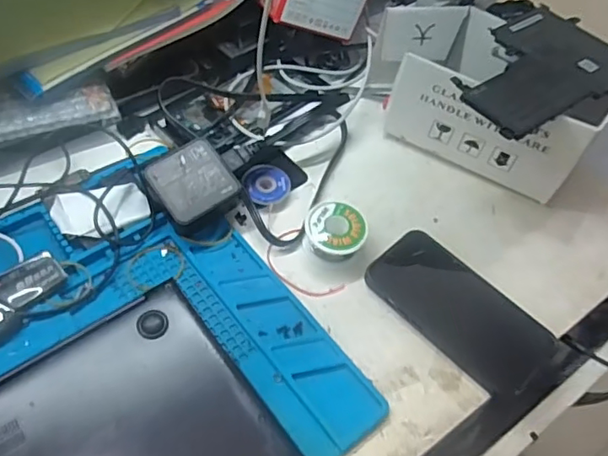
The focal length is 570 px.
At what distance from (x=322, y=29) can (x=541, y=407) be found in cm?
41.0

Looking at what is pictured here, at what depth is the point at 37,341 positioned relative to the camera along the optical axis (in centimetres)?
41.4

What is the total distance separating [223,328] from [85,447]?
0.428 ft

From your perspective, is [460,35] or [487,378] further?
[460,35]

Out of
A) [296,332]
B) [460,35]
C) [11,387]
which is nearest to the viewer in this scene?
[11,387]

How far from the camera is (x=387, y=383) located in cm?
43.9

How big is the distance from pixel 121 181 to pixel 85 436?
224 millimetres

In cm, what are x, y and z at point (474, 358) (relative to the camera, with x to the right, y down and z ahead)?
(15.9, 12.3, 54.6)

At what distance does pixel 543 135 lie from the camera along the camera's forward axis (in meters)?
0.504

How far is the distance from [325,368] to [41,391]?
0.667 ft

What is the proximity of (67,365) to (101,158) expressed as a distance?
208mm

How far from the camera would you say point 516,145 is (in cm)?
52.8

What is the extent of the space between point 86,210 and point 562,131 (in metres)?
0.412

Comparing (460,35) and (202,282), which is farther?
(460,35)

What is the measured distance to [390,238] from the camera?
1.688ft

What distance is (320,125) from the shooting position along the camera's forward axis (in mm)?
591

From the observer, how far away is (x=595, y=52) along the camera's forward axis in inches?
21.53

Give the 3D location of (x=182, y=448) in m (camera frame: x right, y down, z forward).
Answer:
(-0.080, 0.145, 0.369)

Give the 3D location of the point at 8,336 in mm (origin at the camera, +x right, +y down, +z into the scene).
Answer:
(-220, 81, 409)

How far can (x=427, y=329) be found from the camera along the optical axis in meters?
0.570

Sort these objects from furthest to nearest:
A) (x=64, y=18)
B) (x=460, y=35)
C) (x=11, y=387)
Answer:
(x=460, y=35), (x=64, y=18), (x=11, y=387)

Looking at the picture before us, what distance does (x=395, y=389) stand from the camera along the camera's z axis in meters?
0.437

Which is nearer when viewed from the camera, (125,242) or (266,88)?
(125,242)
